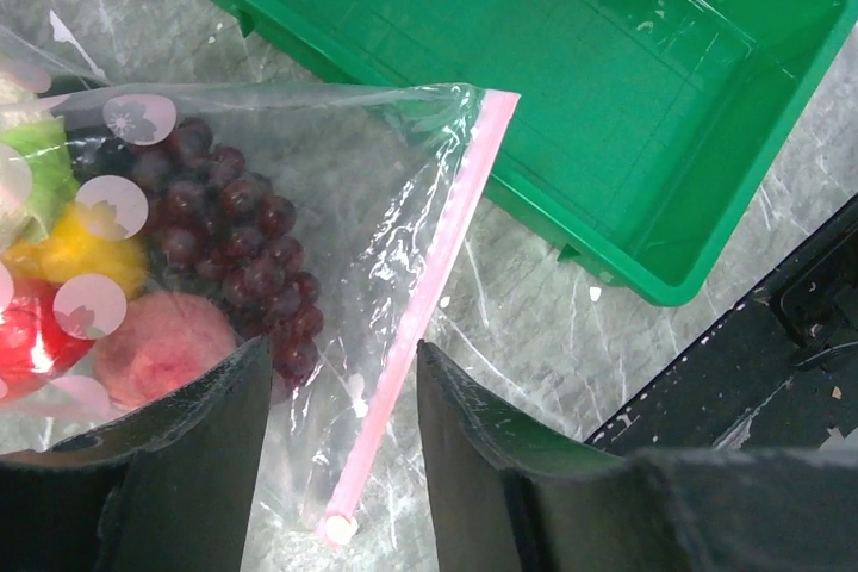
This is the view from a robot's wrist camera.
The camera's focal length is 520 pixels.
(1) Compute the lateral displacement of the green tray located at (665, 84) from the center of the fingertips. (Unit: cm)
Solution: 22.1 to the right
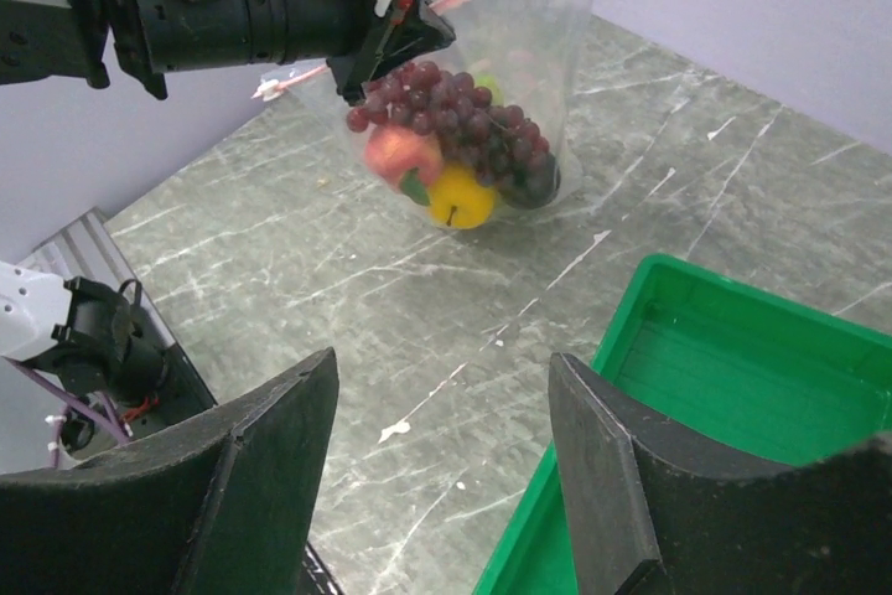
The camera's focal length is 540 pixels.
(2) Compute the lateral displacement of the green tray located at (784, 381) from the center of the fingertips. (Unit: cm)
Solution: 29.4 to the right
